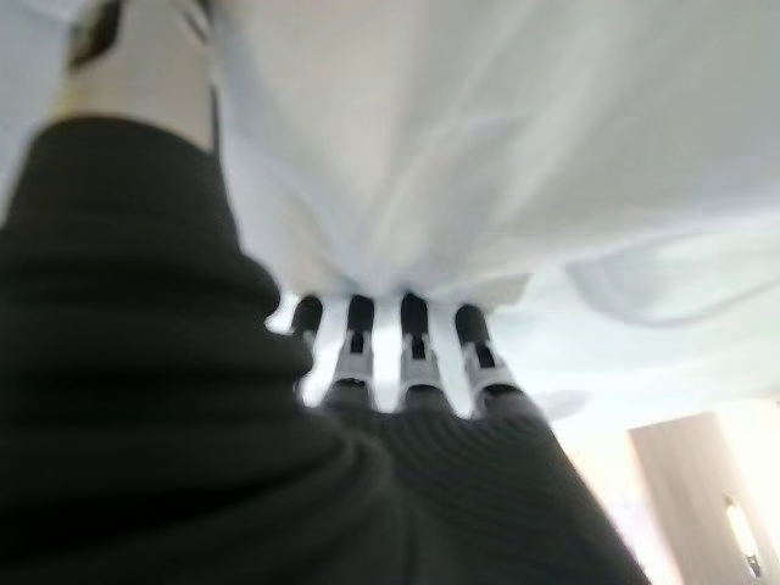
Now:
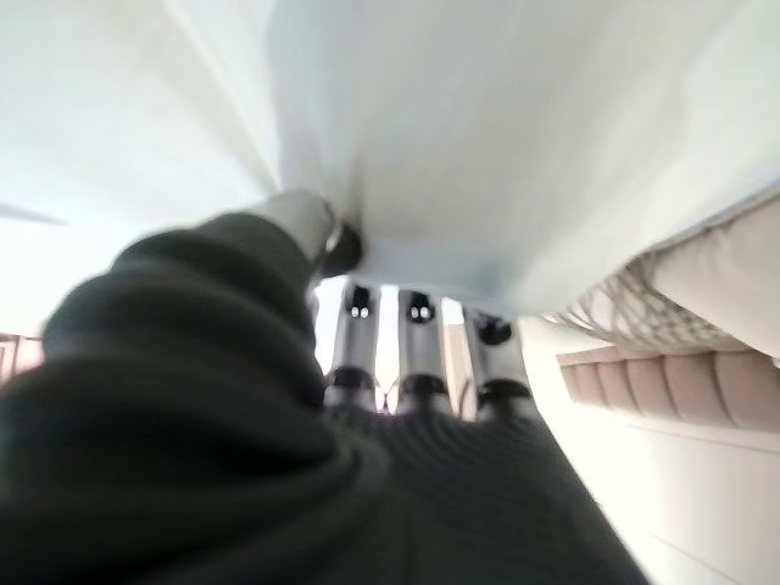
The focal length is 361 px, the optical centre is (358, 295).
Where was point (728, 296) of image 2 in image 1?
out of view
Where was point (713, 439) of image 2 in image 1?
out of view
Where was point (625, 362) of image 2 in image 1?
out of view
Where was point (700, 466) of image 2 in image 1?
out of view
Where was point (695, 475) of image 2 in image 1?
out of view
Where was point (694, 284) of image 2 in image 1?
out of view
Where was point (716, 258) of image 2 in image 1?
out of view
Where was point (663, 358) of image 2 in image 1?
out of view
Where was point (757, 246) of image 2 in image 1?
out of view
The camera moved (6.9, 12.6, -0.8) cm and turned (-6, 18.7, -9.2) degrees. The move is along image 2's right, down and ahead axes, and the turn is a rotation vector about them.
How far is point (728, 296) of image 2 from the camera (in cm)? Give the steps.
Same point in image 1: out of view, so can't triangulate
Estimated depth ≈ 60.6 cm
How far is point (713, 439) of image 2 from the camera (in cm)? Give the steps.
Same point in image 1: out of view, so can't triangulate
Estimated depth ≈ 106.6 cm
